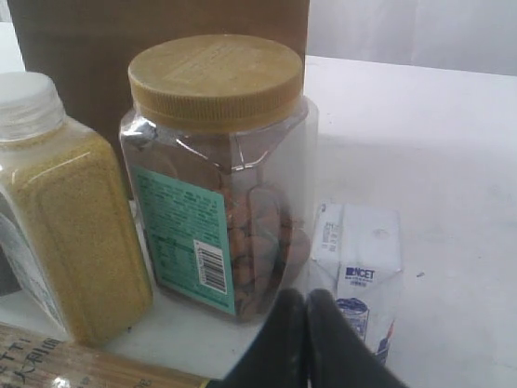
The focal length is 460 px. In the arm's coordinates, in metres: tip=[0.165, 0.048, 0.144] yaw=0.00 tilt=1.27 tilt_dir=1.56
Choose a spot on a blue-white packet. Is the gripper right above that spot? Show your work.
Blue-white packet: pixel (358, 270)
Going straight down, the gripper lands: below the image
Offset right in the image: about 0.033 m
Offset up in the image: about 0.083 m
Image right, in the arm's axes = (cos(yaw), sin(yaw)) = (cos(0.00), sin(0.00)) = (1.000, 0.000)
Image up, in the arm's axes = (-sin(yaw), cos(yaw)) = (0.000, 1.000)
Move = offset right * image right + offset up * image up = 0.033 * (1.000, 0.000) + 0.083 * (0.000, 1.000) = (0.033, 0.083) m
Goal = tip + move = (0.165, 0.048) + (0.033, 0.083) = (0.198, 0.131) m
Length of the move = sqrt(0.033^2 + 0.083^2) = 0.089 m
Lined up (within 0.02 m)? 0.089 >= 0.02, so no
